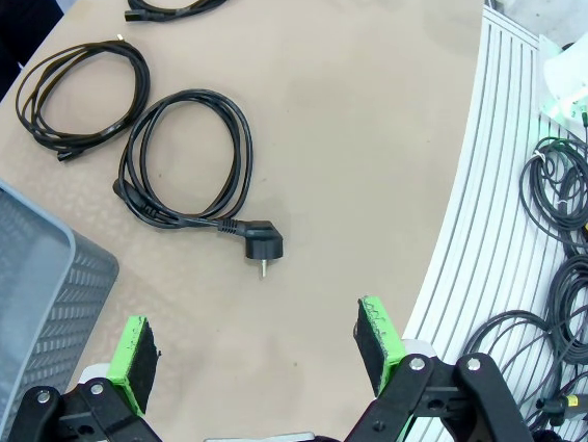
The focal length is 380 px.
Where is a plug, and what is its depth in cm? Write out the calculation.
Position in the image: (263, 247)
Endpoints: (245, 247), (272, 222)
Apparent size = sqrt((272 - 245)^2 + (247 - 222)^2) = 37 px
Real size ≈ 3.5 cm
Distance from the camera = focal length * real size / apparent size = 380 * 3.5 / 37 = 35.9 cm
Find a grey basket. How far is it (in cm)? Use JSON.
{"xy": [28, 283], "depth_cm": 37.4}
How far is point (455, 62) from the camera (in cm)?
45.4
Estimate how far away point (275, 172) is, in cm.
41.1
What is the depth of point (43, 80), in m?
0.423
